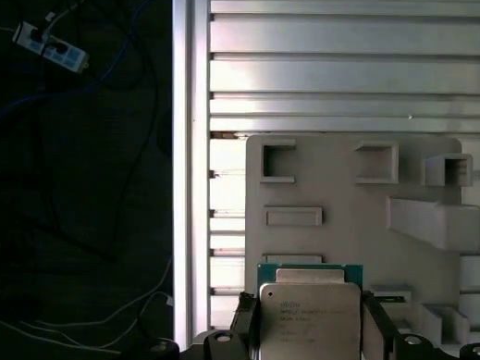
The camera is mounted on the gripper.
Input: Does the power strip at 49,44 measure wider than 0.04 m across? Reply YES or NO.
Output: YES
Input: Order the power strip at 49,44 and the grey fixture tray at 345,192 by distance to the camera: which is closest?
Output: the grey fixture tray
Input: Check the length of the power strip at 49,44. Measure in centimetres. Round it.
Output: approx. 24 cm
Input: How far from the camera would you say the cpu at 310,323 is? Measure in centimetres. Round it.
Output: approx. 15 cm
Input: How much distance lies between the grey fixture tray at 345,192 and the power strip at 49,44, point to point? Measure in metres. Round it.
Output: approx. 1.24 m
